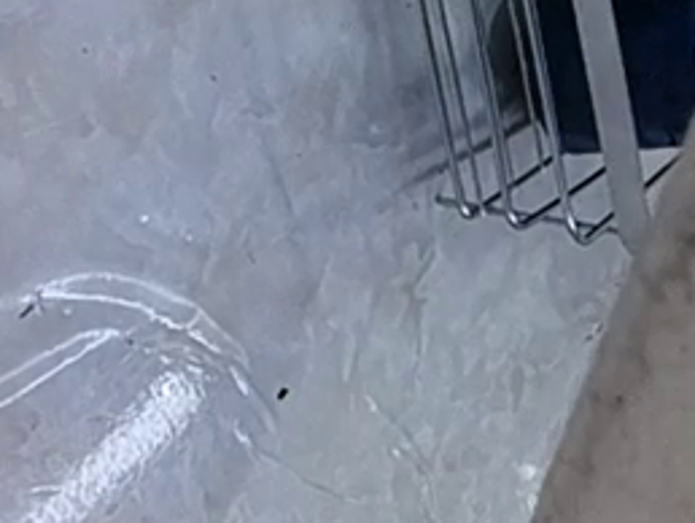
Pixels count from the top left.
Depth estimate for the point at (472, 165), please. Report lengths in cm.
Answer: 44.2 cm
In terms of distance to the camera, which is greater: the point at (192, 117) or the point at (321, 303)?
Answer: the point at (321, 303)
What's the depth of the point at (154, 114) in this frame? Report lengths in cm.
Answer: 30.1 cm
Range to the point at (106, 52)? Report lengths in cm.
Answer: 28.6 cm
The point at (693, 9) or the point at (179, 203), farther from camera?
Answer: the point at (693, 9)
